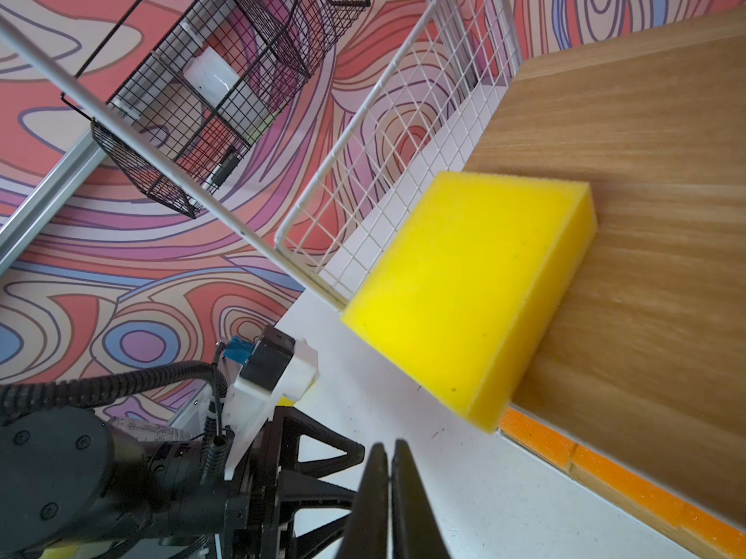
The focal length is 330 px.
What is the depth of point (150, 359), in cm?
62.2
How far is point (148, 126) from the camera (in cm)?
46.4
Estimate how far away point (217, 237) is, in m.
0.598
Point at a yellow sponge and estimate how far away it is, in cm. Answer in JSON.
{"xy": [454, 304], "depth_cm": 11.8}
